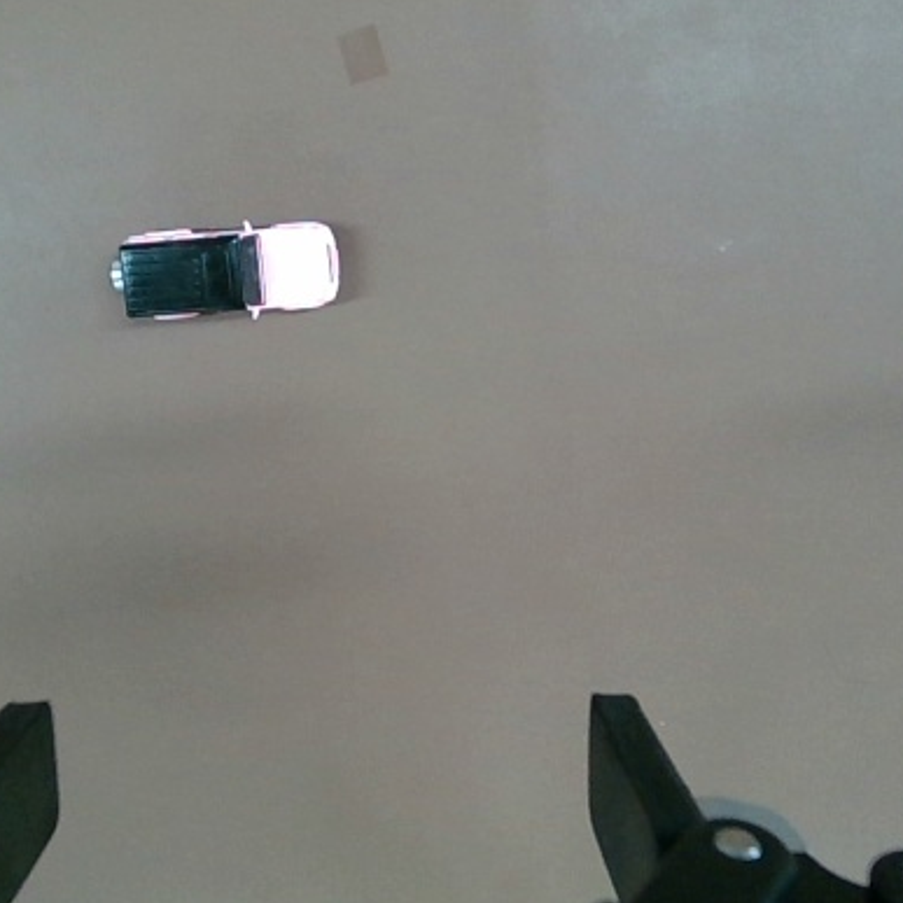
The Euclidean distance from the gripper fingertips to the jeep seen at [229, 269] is 39.1 centimeters.
